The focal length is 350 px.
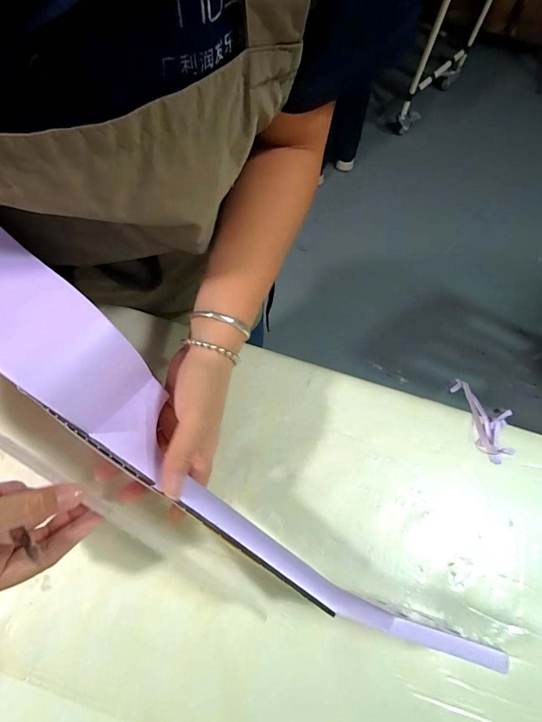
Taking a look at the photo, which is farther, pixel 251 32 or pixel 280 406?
pixel 280 406

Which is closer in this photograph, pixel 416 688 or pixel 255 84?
pixel 255 84

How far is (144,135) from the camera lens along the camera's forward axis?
0.174m

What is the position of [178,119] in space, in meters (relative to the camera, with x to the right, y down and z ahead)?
(-0.045, -0.118, 0.173)

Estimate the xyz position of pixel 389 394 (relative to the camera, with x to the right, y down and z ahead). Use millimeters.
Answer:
(129, 37, 386)

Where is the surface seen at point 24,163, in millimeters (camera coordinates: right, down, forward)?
(-116, -93, 167)

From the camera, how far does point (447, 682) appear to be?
28.5 cm

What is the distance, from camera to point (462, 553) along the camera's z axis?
32.1cm

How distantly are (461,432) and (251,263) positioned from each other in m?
0.275

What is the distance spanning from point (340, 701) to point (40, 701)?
228 millimetres

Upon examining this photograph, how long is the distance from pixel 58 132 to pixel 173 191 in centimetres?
6.1

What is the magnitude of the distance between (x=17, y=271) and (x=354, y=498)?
0.331 m

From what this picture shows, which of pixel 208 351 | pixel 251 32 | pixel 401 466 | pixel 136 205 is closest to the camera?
pixel 251 32

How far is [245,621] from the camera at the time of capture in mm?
289

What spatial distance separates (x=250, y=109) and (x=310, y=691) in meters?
0.409

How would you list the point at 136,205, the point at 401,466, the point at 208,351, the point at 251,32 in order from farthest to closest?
the point at 401,466 > the point at 208,351 > the point at 136,205 > the point at 251,32

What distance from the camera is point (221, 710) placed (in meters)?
0.267

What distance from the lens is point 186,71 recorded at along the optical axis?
161mm

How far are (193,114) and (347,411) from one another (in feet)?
0.967

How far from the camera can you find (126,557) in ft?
1.006

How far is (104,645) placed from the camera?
28.2 centimetres

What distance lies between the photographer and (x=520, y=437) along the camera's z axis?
0.364 m

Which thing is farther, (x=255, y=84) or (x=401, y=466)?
(x=401, y=466)
